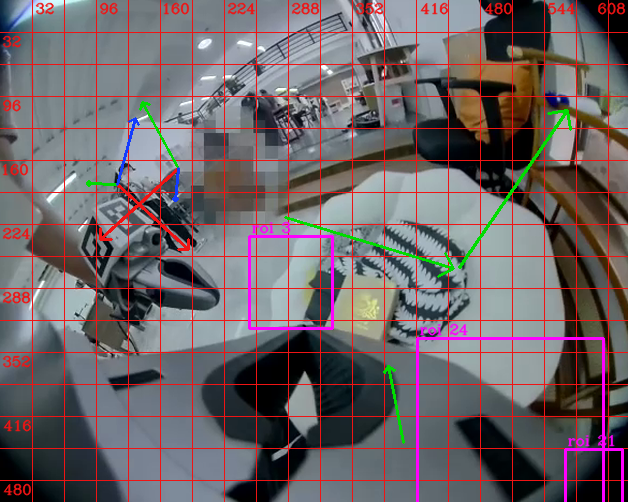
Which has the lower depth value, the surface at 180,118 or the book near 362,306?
The book near 362,306.

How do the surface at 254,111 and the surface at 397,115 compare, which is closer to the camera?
The surface at 397,115.

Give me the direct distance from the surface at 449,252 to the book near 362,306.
24.1 centimeters.

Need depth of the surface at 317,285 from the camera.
56.4 centimeters.

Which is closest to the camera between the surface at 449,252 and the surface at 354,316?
The surface at 449,252.

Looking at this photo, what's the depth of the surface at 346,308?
42.4 centimeters.

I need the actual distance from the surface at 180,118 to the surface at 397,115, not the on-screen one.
660.6 centimeters.

